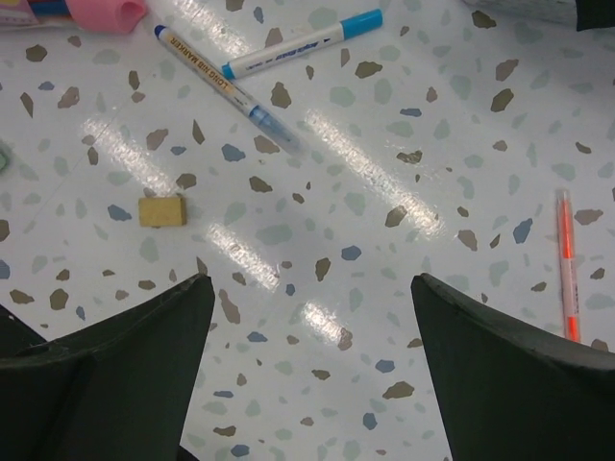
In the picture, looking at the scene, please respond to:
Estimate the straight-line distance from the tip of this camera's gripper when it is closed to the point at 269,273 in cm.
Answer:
16.0

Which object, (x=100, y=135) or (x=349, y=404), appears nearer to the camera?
(x=100, y=135)

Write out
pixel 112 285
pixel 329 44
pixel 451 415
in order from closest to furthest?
pixel 451 415 < pixel 329 44 < pixel 112 285

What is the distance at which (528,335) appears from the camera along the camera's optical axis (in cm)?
8.5

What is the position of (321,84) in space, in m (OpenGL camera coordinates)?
(0.005, 0.115, -0.286)

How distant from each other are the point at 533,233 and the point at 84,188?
359mm

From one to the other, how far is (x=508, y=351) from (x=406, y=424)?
28.3 centimetres

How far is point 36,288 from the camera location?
30.5cm

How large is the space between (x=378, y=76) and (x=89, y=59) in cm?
21.9

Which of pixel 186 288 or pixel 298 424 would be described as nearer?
pixel 186 288

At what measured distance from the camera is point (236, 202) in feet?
0.97

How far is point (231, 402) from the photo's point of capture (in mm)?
319

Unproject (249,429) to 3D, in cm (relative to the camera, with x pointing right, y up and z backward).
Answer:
(-5.6, -16.6, -32.2)

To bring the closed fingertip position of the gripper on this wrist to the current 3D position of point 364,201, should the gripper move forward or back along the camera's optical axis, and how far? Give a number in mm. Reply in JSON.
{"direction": "forward", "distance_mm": 148}

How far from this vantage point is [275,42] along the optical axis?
282 millimetres

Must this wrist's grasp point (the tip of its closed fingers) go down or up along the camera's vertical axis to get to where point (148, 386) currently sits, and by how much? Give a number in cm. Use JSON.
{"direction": "down", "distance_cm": 2.0}

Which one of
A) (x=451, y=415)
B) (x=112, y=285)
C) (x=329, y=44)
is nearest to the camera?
(x=451, y=415)

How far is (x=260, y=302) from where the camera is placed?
12.12 inches

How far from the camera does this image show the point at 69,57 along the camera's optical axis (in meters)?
0.28

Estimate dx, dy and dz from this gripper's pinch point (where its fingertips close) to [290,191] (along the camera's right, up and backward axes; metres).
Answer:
(-0.018, 0.053, -0.147)

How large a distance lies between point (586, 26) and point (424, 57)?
12.4 cm

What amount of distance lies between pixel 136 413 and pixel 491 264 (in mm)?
285

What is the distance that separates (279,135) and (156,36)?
0.12 meters

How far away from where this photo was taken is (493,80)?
0.937 feet

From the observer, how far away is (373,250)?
0.30 metres

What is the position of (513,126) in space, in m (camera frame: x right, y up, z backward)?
(0.154, 0.085, -0.290)
